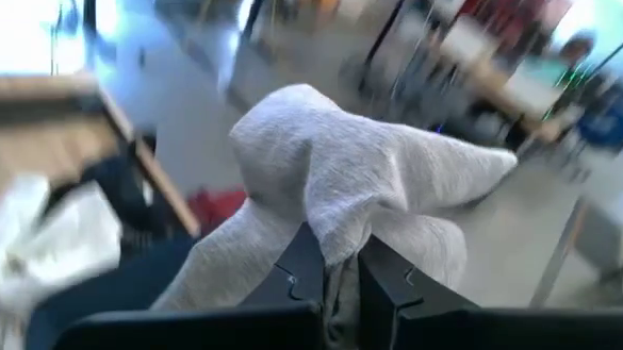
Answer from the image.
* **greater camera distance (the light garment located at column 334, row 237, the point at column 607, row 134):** The point at column 607, row 134
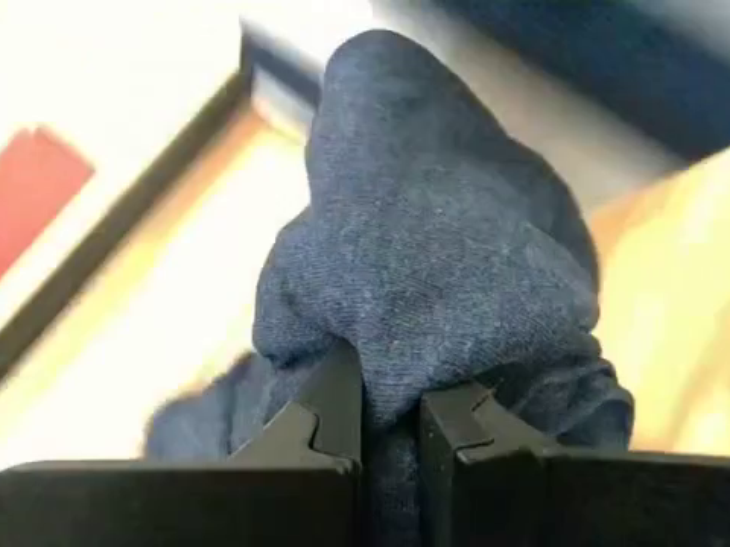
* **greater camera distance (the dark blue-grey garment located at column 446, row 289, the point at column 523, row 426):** The dark blue-grey garment located at column 446, row 289
